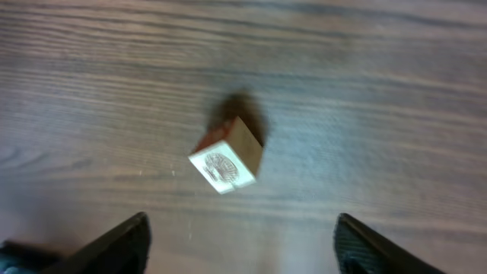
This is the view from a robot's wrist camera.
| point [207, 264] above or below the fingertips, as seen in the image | below |
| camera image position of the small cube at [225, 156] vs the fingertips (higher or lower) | higher |
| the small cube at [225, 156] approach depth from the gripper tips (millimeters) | 46 |
